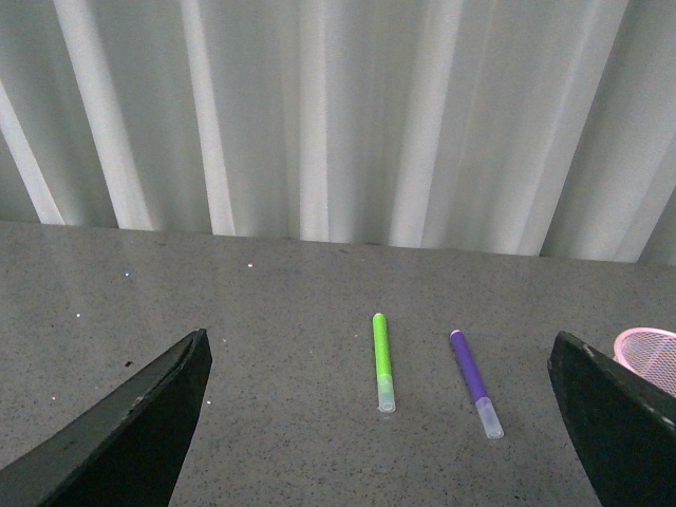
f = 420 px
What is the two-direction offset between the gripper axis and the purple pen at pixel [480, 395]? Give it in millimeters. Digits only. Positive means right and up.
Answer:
[133, -256]
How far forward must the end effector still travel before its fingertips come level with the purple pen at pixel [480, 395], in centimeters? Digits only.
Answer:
22
